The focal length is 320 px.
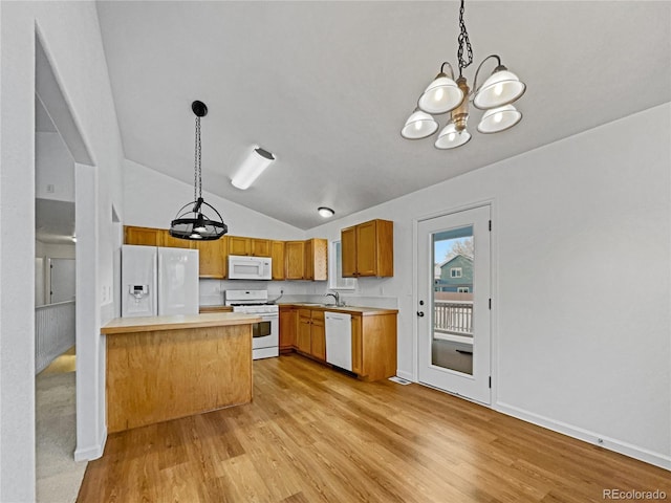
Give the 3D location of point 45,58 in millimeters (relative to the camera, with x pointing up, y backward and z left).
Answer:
(692, -1150, 1037)

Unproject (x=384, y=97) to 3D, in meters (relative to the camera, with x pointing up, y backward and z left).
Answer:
(1.24, -2.59, -0.39)

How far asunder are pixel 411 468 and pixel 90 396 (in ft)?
7.39

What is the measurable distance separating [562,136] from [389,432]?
2.81 metres

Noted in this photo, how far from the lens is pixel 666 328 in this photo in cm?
214

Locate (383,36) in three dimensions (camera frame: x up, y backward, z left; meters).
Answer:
(1.39, -2.08, -0.31)

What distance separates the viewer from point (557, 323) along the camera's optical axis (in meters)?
2.68

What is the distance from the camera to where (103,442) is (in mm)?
2428

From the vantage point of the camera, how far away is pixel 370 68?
2.34 meters

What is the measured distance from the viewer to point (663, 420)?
214 cm

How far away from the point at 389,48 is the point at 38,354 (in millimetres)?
6323

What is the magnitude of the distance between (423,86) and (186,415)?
3.50m

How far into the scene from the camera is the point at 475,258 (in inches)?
131

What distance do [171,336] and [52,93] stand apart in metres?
2.20

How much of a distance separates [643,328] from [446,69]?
2.26 m

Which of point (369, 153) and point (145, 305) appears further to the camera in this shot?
point (145, 305)

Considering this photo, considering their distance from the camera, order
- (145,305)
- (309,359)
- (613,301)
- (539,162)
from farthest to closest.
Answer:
(309,359) → (145,305) → (539,162) → (613,301)

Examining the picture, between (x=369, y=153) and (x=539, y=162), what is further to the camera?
(x=369, y=153)

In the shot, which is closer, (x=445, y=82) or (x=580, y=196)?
(x=445, y=82)

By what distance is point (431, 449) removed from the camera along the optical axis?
2381 millimetres

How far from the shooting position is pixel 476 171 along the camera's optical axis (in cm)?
333

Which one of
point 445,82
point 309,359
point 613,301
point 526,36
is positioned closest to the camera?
point 445,82

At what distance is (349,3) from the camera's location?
1917 millimetres
